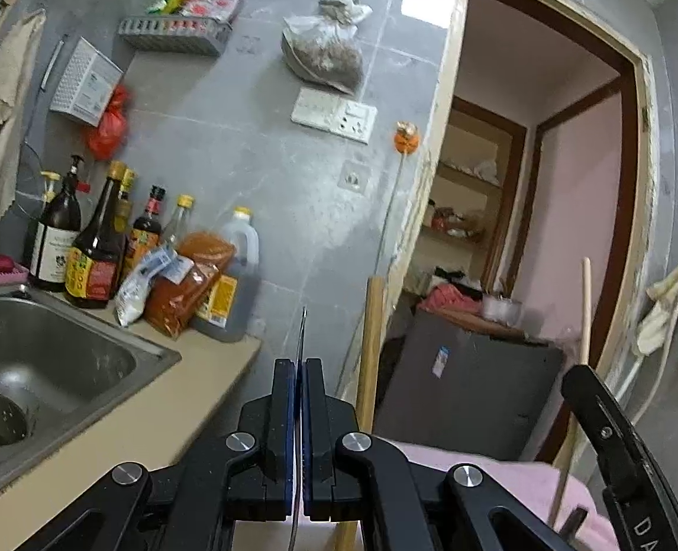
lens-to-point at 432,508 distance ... 7cm
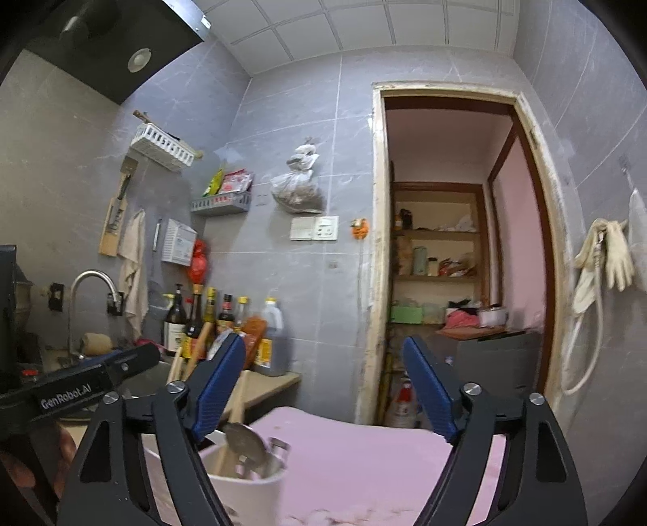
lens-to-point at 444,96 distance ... 84cm
